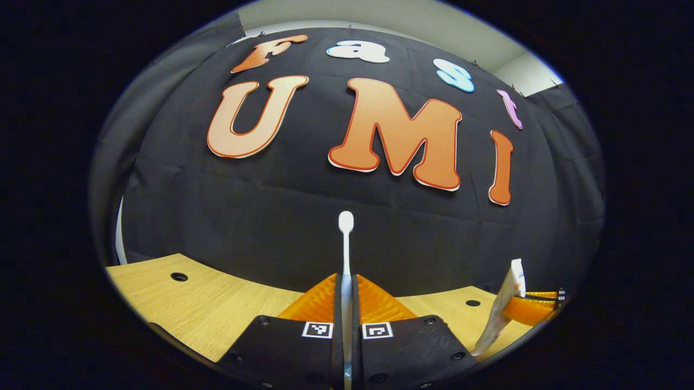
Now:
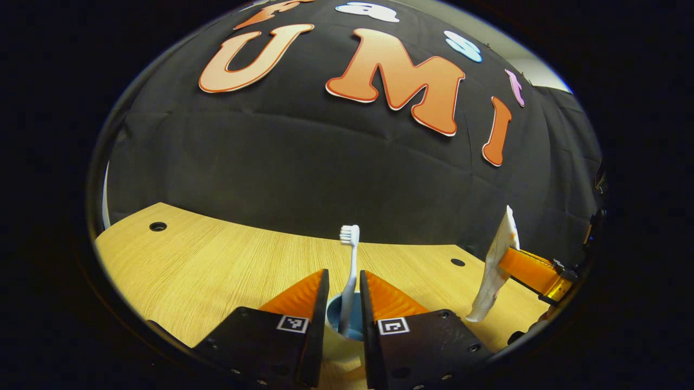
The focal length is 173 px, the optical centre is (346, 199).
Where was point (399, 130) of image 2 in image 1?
[403, 195]
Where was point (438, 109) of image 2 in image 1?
[440, 164]
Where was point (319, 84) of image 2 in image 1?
[321, 154]
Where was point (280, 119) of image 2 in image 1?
[289, 192]
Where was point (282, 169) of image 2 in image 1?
[295, 238]
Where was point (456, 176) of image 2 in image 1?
[464, 226]
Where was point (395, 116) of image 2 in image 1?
[398, 181]
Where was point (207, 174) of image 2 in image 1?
[224, 237]
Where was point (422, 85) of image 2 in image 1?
[421, 141]
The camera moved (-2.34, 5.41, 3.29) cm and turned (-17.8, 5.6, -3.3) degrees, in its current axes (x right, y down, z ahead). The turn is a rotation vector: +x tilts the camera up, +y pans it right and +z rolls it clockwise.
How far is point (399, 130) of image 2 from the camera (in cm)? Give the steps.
In image 1: (403, 195)
Lens distortion: too large to triangulate
Depth ~ 40.2 cm
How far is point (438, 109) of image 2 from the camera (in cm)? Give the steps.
In image 1: (440, 164)
Lens distortion: too large to triangulate
Depth ~ 38.5 cm
